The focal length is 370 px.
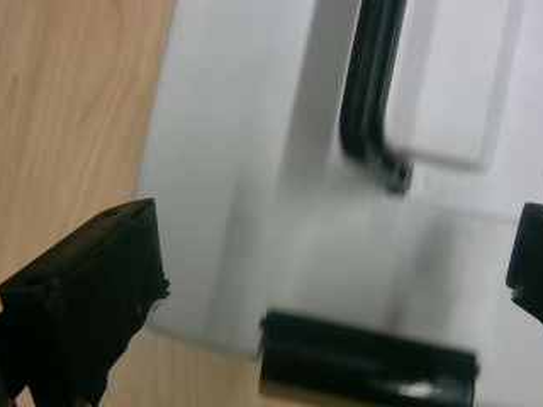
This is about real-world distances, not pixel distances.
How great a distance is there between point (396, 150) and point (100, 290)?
93 millimetres

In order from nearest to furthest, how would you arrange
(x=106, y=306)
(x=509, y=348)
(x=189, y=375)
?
(x=106, y=306)
(x=509, y=348)
(x=189, y=375)

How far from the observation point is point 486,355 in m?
0.114

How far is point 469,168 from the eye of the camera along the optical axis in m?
0.118

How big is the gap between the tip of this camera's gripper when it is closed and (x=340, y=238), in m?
0.010

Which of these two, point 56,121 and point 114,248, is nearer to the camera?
point 114,248

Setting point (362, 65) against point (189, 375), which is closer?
point (362, 65)

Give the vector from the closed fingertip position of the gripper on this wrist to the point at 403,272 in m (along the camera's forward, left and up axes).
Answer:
(0.005, -0.025, -0.015)

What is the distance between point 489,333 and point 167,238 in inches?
4.40

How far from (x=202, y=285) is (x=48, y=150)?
0.226 m

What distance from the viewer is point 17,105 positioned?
291mm

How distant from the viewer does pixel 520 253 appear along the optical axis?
84mm

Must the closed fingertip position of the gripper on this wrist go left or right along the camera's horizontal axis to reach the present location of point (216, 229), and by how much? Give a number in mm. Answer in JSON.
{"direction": "left", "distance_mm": 37}

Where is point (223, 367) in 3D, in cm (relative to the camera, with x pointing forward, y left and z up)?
(27.1, 3.5, -11.9)

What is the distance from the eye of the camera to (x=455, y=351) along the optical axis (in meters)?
0.114

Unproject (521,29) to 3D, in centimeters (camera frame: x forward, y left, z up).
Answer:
(11.7, -8.4, 5.9)

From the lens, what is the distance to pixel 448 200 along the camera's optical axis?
118mm

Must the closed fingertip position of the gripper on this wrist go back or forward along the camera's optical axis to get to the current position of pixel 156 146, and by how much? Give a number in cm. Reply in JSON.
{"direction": "forward", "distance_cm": 2.0}

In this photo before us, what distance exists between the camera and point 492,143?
117mm

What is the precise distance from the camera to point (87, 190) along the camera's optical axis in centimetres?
28.4

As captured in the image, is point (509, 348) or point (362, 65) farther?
point (509, 348)

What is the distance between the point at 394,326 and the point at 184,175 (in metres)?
0.087

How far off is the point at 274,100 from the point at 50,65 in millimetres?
242

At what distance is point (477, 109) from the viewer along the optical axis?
0.116 metres

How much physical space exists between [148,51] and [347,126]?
0.806 feet

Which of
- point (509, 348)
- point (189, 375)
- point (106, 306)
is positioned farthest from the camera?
point (189, 375)

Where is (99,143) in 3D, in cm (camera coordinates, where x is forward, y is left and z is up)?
(28.3, 12.7, 4.5)
